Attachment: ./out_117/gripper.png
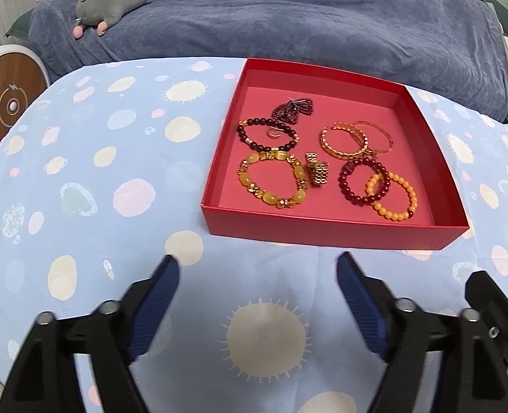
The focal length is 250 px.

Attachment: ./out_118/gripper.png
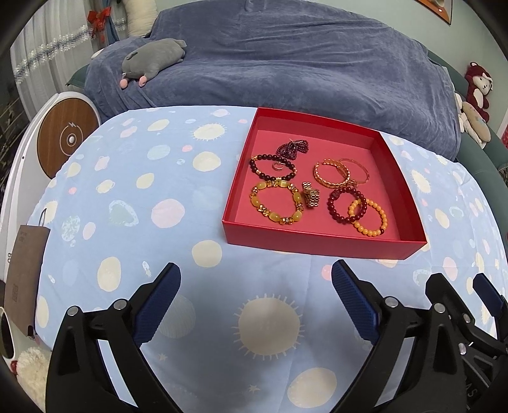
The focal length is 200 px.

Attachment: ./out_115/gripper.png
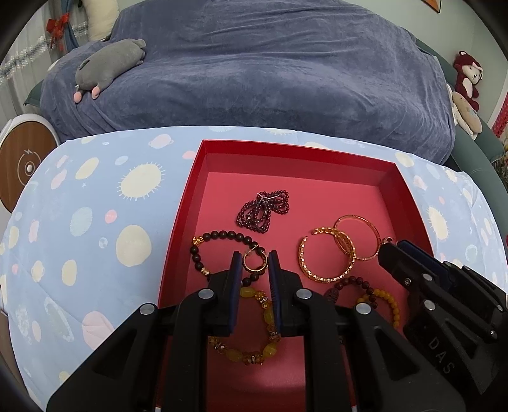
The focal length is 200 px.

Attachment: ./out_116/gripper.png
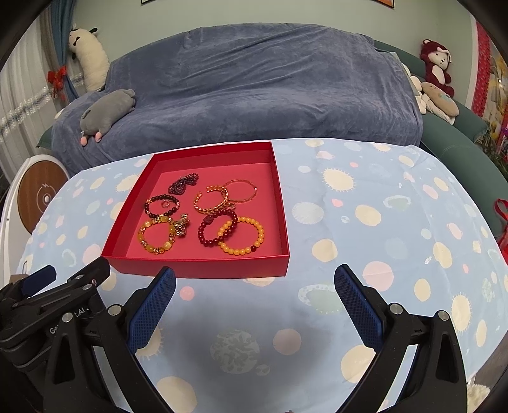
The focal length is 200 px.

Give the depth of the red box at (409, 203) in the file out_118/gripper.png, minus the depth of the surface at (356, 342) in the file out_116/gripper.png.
0.047 m

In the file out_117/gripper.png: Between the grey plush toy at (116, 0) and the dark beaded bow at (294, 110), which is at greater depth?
The grey plush toy

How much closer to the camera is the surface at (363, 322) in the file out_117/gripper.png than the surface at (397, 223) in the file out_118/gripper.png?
0.157 m

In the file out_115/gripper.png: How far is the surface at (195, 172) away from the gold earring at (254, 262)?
0.099 m

